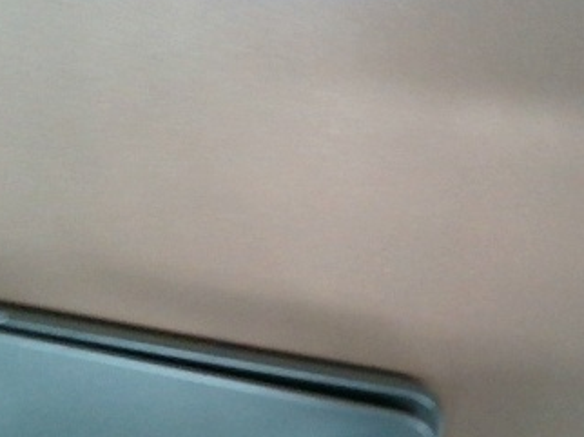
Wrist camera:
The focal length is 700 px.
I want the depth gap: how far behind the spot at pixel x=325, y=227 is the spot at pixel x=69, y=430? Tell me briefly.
About 45 mm.
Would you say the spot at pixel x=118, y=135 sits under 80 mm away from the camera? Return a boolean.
False
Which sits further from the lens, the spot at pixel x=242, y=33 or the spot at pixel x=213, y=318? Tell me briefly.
The spot at pixel x=213, y=318 lies farther out.
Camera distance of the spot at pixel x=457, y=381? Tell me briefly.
Roughly 179 mm from the viewpoint.
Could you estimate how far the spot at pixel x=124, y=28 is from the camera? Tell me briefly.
Its depth is about 164 mm.
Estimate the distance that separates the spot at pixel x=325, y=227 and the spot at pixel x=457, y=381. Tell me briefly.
roughly 54 mm
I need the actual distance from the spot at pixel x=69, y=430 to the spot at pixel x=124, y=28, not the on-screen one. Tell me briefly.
About 123 mm.
